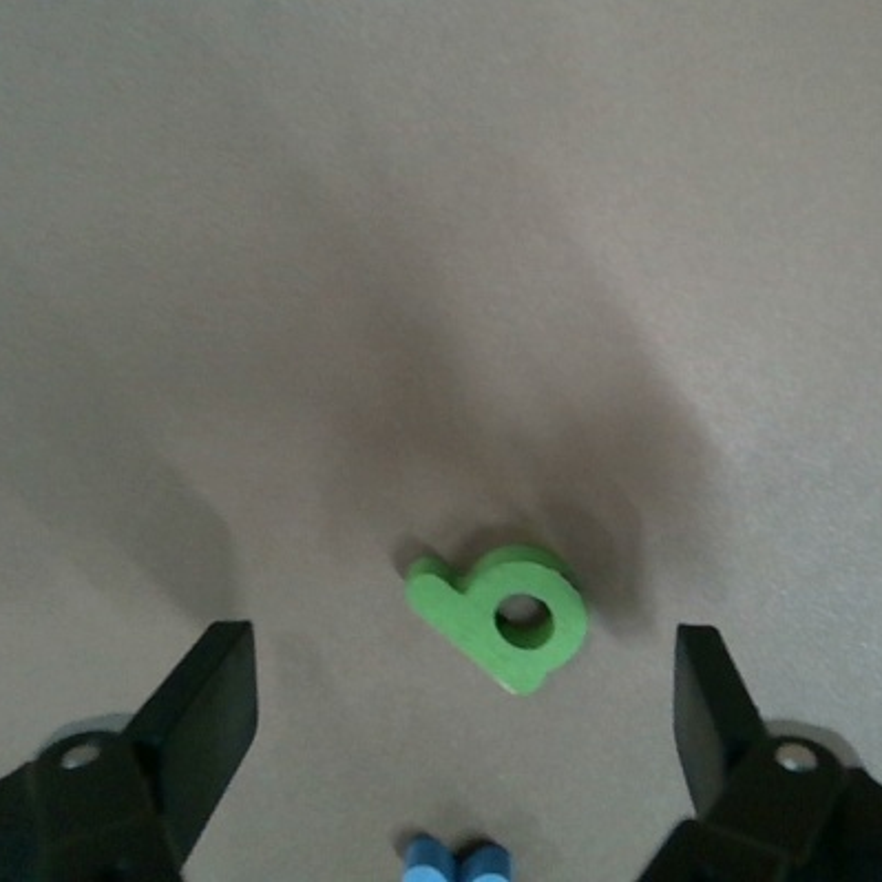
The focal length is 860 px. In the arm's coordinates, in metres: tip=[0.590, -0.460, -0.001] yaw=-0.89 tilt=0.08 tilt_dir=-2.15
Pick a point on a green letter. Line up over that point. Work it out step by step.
Green letter: at (505, 613)
Going straight down, the gripper lands at: (464, 674)
Gap right in the image ≈ 0.009 m
Gap up in the image ≈ 0.014 m
Image right, in the arm's axes = (cos(yaw), sin(yaw)) = (cos(-0.89), sin(-0.89)) = (0.629, -0.777)
Image up, in the arm's axes = (-sin(yaw), cos(yaw)) = (0.777, 0.629)
Move = gap right × image right + gap up × image up = 0.009 × (0.629, -0.777) + 0.014 × (0.777, 0.629) = (0.017, 0.002) m
Goal = tip + move = (0.590, -0.460) + (0.017, 0.002) = (0.607, -0.458) m
Length of the move = √(0.017² + 0.002²) = 0.017 m
Already lined up (within 0.02 m)? 0.017 < 0.02, so yes
